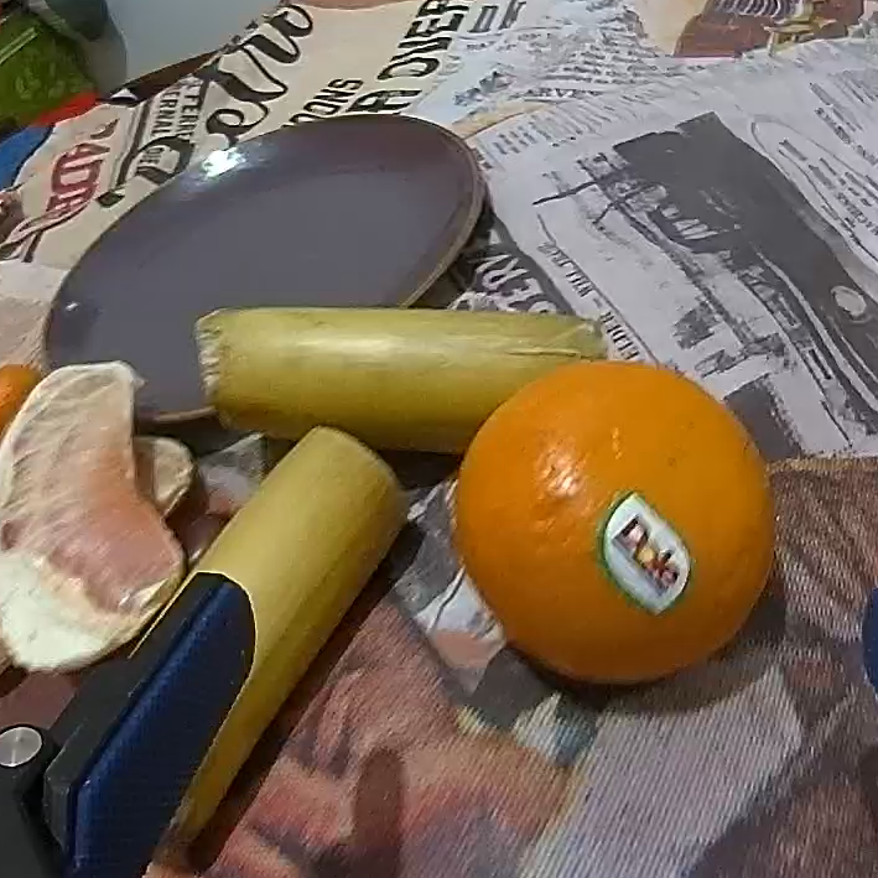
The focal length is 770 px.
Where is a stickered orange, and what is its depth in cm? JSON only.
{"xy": [613, 517], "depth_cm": 13.2}
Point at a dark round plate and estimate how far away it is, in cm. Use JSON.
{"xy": [344, 208], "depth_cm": 31.4}
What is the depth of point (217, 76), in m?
0.480
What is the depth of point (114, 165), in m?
0.417
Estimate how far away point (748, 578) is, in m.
0.139
